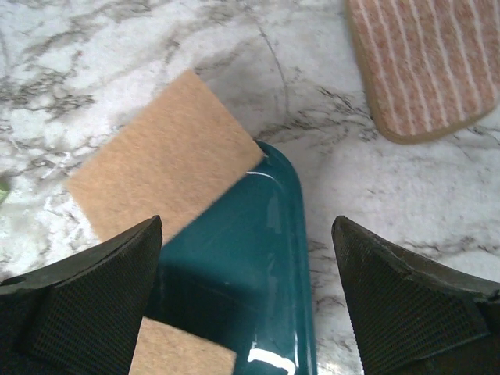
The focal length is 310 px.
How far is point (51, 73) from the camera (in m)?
0.377
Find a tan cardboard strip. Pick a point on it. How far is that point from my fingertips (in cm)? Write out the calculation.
Where the fingertips would meet: pixel (239, 226), depth ≈ 14.9 cm
Tan cardboard strip: pixel (184, 150), depth ≈ 24.4 cm
Forward = object depth - fingertip depth = 24.4 - 14.9 = 9.5 cm
Right of the fingertips ≈ -4.8 cm
Down from the fingertips ≈ -4.9 cm
Distance = sqrt(forward^2 + right^2 + down^2) = sqrt(9.5^2 + (-4.8)^2 + (-4.9)^2) = 11.7 cm
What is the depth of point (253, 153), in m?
0.232
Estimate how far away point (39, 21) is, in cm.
39.2
